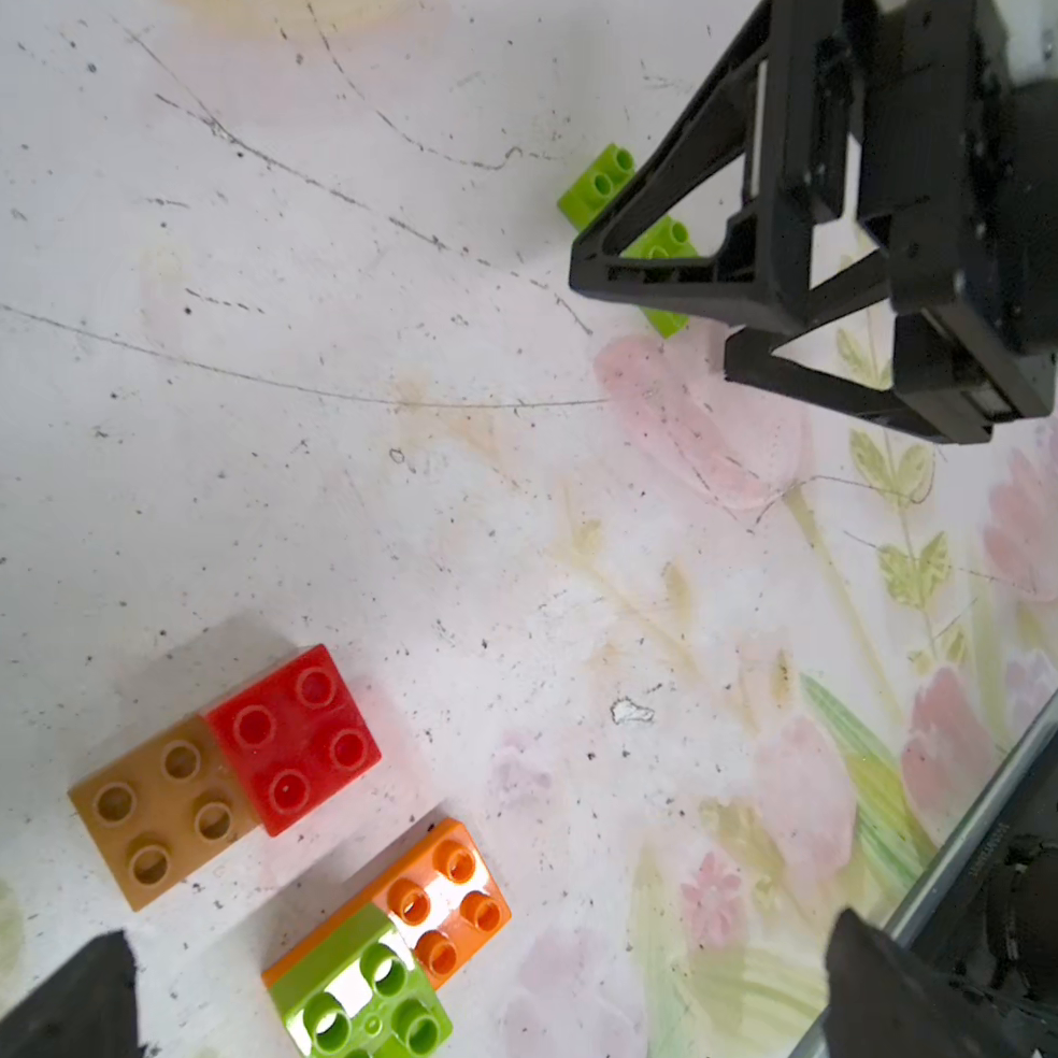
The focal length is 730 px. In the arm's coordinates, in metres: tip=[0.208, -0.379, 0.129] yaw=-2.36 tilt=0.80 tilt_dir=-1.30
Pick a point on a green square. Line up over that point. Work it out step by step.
Green square: at (362, 1016)
Where the gripper would land: (294, 846)
Offset right in the picture ≈ 0.012 m
Offset up in the picture ≈ -0.033 m
Picture right, in the arm's axes = (cos(yaw), sin(yaw)) = (cos(-2.36), sin(-2.36)) = (-0.710, -0.704)
Picture up, in the arm's axes = (-sin(yaw), cos(yaw)) = (0.704, -0.710)
Move = offset right × picture right + offset up × picture up = 0.012 × (-0.710, -0.704) + (-0.033) × (0.704, -0.710) = (-0.032, 0.015) m
Goal = tip + move = (0.208, -0.379) + (-0.032, 0.015) = (0.176, -0.364) m
Length of the move = √((-0.032)² + 0.015²) = 0.035 m
Lined up before the move (within 0.02 m)? 0.035 ≥ 0.02, so no
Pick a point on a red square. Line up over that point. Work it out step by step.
Red square: at (295, 737)
Where the gripper would land: (294, 846)
Offset right in the picture ≈ -0.007 m
Offset up in the picture ≈ 0.028 m
Picture right, in the arm's axes = (cos(yaw), sin(yaw)) = (cos(-2.36), sin(-2.36)) = (-0.710, -0.704)
Picture up, in the arm's axes = (-sin(yaw), cos(yaw)) = (0.704, -0.710)
Move = offset right × picture right + offset up × picture up = -0.007 × (-0.710, -0.704) + 0.028 × (0.704, -0.710) = (0.025, -0.015) m
Goal = tip + move = (0.208, -0.379) + (0.025, -0.015) = (0.233, -0.394) m
Length of the move = √(0.025² + (-0.015)²) = 0.029 m
Lined up before the move (within 0.02 m)? 0.029 ≥ 0.02, so no
